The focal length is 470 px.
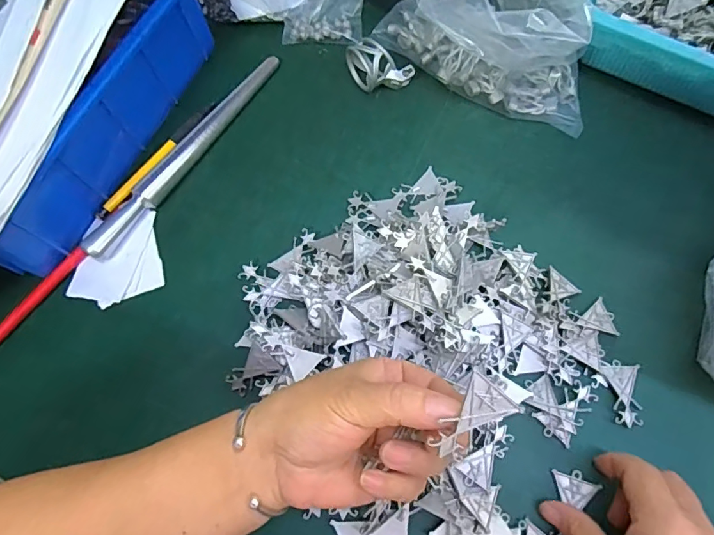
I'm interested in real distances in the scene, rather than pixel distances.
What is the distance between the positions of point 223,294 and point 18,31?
9.01 inches

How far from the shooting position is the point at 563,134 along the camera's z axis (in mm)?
407

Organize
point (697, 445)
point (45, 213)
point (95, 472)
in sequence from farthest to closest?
point (45, 213), point (697, 445), point (95, 472)

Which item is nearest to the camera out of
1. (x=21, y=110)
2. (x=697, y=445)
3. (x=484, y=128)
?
(x=697, y=445)

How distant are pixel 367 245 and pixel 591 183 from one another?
0.20 meters

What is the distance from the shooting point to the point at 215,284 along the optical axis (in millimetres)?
381

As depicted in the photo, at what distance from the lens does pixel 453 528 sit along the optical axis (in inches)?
11.54

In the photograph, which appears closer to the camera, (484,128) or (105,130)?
(105,130)

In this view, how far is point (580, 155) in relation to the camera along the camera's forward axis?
0.40 m

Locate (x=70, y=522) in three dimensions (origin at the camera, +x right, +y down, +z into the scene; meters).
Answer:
(-0.137, 0.123, 0.233)

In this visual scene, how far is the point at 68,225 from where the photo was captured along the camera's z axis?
38.6 cm

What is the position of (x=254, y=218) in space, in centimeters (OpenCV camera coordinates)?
(-8.6, -4.1, 40.0)

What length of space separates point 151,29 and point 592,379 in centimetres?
42.6

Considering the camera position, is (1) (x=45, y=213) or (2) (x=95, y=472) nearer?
(2) (x=95, y=472)

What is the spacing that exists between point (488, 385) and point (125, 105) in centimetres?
35.1

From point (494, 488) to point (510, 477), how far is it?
17mm

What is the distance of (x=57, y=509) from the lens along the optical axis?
0.774ft

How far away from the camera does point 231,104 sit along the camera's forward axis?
0.43 m

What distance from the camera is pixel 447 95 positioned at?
0.43 m

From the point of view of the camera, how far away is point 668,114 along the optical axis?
0.40m

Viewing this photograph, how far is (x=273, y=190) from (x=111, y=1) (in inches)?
6.90

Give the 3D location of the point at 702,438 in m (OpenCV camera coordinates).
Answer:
(0.229, 0.113, 0.303)

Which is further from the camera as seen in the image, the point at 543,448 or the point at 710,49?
the point at 710,49
